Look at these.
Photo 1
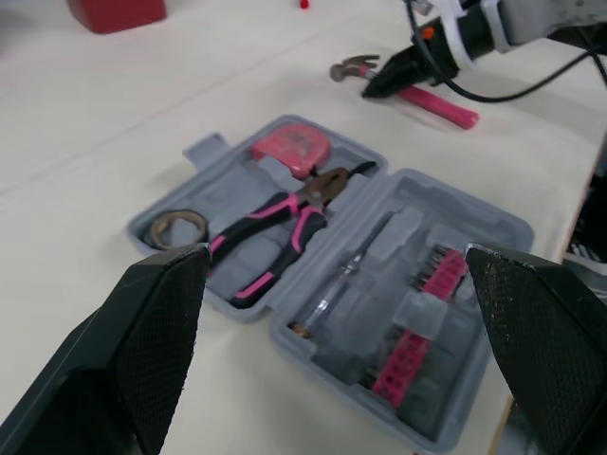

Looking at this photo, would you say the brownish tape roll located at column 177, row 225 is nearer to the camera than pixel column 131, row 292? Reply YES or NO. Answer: NO
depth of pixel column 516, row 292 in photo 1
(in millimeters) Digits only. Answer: 81
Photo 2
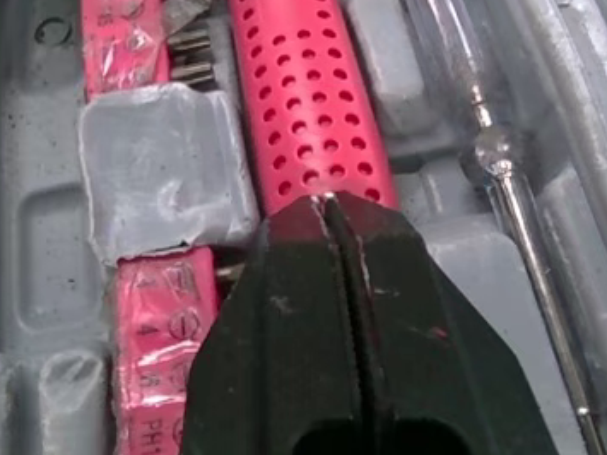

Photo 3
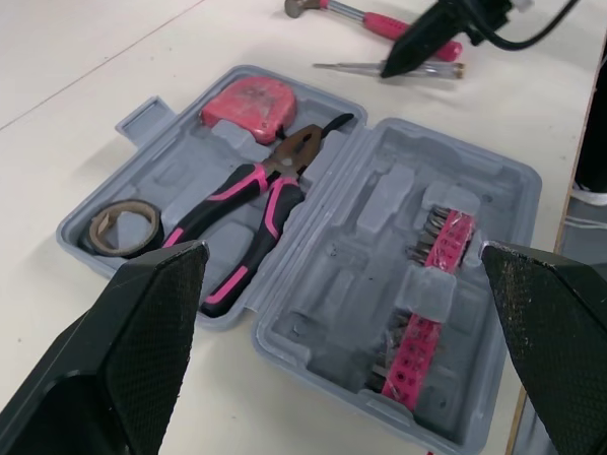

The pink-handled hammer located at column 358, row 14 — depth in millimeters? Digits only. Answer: 403
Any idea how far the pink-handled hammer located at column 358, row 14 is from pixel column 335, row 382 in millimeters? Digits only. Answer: 359
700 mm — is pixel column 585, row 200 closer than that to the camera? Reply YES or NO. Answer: NO
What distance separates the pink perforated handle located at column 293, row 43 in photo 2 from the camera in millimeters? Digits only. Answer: 118
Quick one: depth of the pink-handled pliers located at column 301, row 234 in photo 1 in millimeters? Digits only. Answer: 279
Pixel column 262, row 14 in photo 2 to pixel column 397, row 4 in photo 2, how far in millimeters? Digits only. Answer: 26
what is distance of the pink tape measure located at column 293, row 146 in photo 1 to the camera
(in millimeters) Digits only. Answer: 338
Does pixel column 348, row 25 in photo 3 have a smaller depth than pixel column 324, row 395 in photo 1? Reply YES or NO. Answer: NO
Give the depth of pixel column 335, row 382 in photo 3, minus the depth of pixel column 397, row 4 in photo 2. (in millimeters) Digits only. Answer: 77
